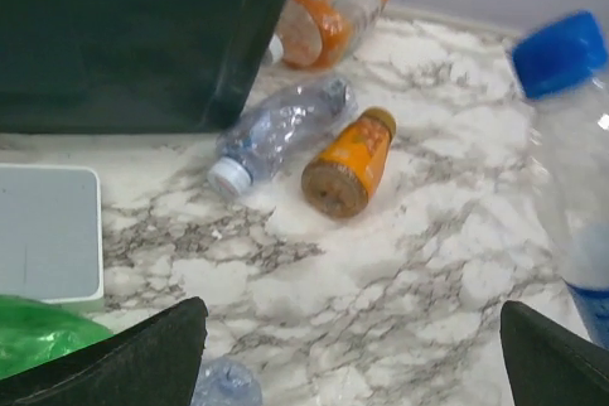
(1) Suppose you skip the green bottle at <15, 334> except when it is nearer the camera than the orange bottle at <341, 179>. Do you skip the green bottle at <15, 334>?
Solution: No.
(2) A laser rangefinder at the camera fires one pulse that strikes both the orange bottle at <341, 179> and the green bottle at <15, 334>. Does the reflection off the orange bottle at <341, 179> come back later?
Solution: Yes.
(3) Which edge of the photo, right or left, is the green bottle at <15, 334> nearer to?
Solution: Left.
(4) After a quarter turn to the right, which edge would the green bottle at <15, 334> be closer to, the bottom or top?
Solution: Top.
